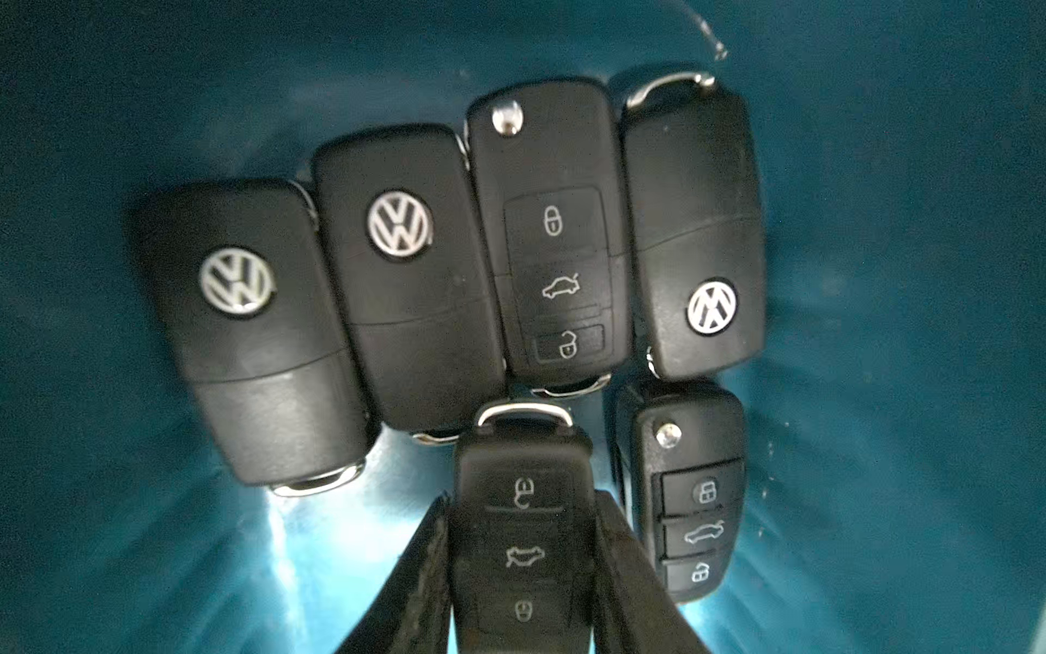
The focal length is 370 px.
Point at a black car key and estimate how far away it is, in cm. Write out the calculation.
Location: (401, 230)
Edge pixels: (340, 298), (486, 260)
Span in pixels = sqrt((486 - 340)**2 + (298 - 260)**2) = 151 px
Real span ~ 3.1 cm
Depth = focal length * real span / span in pixels = 370 * 3.1 / 151 = 7.6 cm
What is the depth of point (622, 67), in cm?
8.4
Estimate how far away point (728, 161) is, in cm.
8.1
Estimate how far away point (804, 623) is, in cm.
9.9
